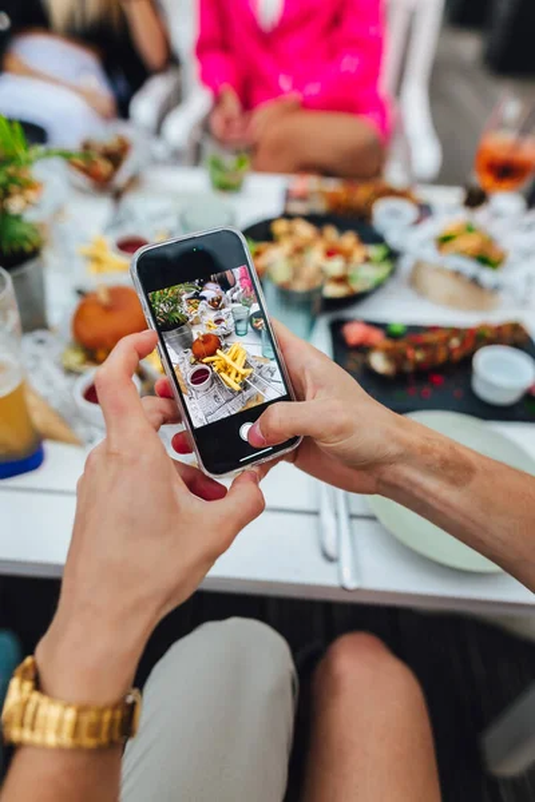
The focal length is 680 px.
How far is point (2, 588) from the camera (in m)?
1.100
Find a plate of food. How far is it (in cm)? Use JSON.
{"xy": [323, 255], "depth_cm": 100.5}
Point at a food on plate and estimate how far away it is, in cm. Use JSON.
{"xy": [440, 348], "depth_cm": 88.6}
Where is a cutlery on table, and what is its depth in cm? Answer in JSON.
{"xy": [345, 544], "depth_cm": 67.6}
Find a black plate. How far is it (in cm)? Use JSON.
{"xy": [343, 226], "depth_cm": 109.6}
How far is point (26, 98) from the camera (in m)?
1.496
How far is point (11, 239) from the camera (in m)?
0.767
